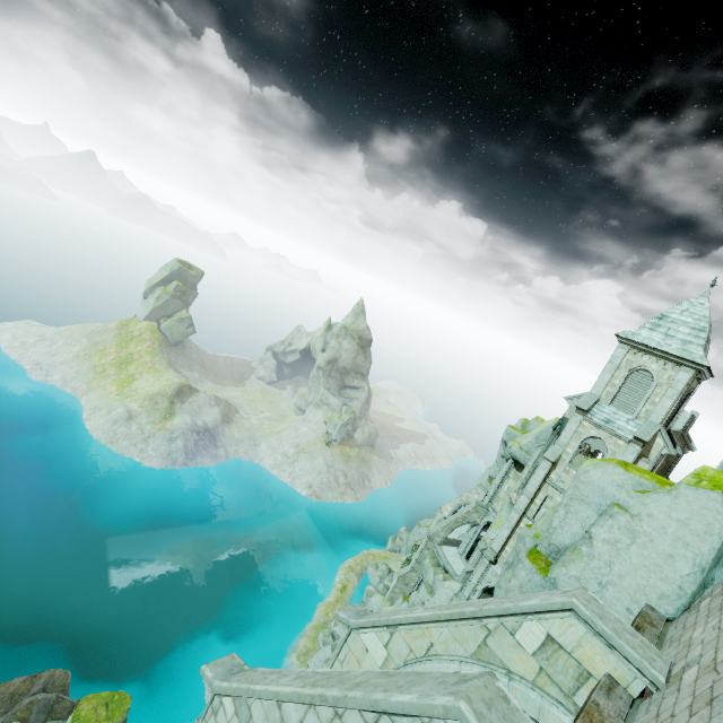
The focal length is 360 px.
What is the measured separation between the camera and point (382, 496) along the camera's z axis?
74875mm

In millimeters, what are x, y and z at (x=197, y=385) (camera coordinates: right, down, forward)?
(-32368, 4783, 71188)

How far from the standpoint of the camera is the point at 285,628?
1619 inches

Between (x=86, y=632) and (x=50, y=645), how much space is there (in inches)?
184

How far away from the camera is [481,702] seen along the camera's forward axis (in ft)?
14.5

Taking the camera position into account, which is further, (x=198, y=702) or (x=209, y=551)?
(x=209, y=551)

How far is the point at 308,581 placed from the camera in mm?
48656

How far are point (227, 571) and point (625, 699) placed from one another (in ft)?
179

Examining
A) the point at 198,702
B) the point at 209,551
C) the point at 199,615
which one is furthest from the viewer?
the point at 209,551

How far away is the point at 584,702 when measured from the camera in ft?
21.4

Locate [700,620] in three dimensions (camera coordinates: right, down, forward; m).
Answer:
(7.19, 5.49, 7.65)

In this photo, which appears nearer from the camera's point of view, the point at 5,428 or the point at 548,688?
the point at 548,688

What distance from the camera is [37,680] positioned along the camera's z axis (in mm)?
28109

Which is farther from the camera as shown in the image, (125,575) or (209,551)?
(209,551)

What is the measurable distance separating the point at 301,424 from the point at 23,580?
44844 millimetres

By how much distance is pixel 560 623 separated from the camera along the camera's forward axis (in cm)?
732

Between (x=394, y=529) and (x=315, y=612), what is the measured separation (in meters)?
28.6

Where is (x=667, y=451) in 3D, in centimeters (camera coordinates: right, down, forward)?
(2123, 624, 2511)

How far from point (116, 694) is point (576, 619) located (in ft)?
120

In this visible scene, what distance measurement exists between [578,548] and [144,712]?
39.1 metres

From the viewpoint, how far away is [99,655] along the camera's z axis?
36.7 m

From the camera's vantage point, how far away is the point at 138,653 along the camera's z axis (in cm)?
3731

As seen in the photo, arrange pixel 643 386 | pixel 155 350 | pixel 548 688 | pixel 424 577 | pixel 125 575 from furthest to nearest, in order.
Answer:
pixel 155 350, pixel 125 575, pixel 424 577, pixel 643 386, pixel 548 688
